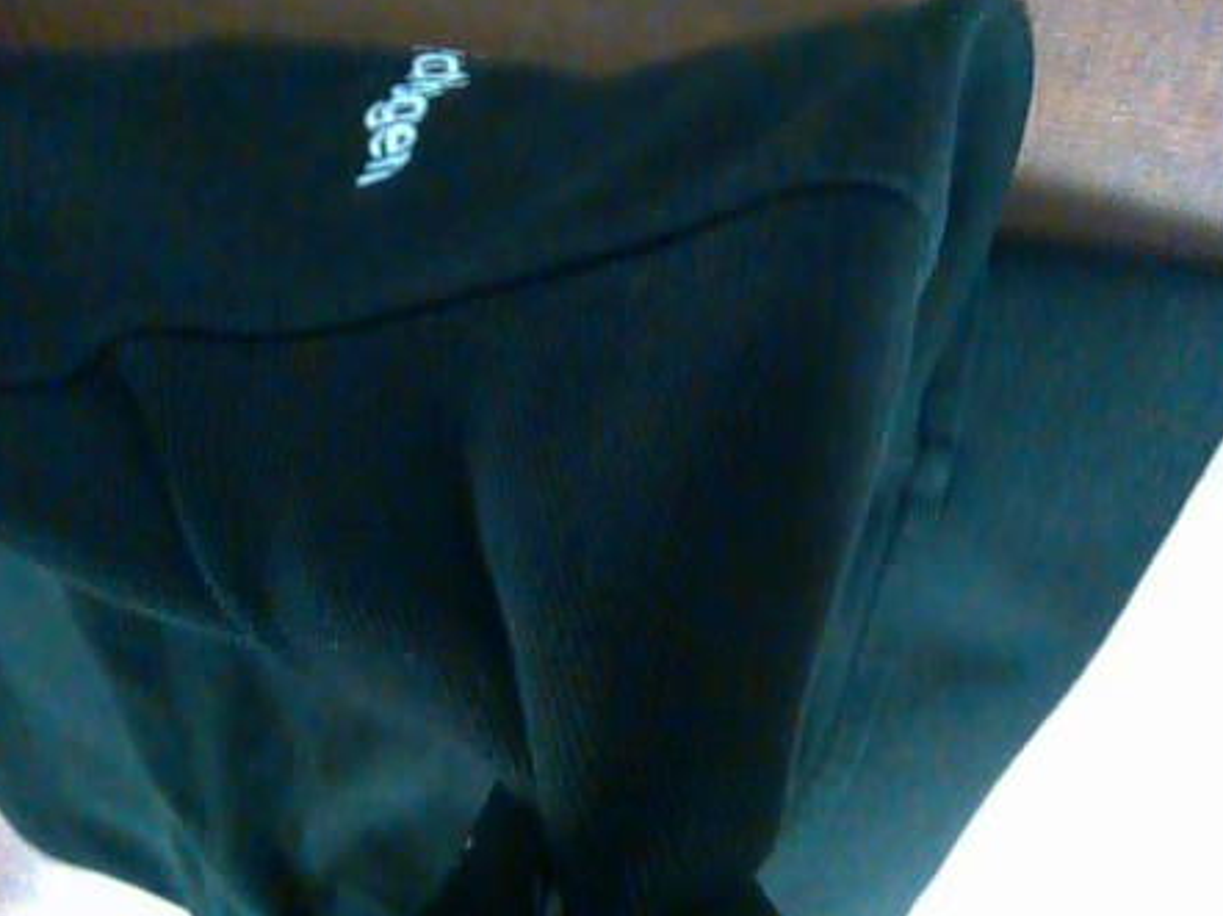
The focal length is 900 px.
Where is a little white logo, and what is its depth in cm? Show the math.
Location: (441, 67)
Endpoints: (369, 160), (452, 49)
Size in the image = √((452 - 369)² + (160 - 49)²) = 139 px
Actual size ≈ 3.1 cm
Depth = focal length · actual size / size in the image = 900 · 3.1 / 139 = 20.1 cm
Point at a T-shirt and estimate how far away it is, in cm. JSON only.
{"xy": [311, 294], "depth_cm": 20.3}
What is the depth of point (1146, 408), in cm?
17.4
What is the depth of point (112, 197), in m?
0.215
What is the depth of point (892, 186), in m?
0.159
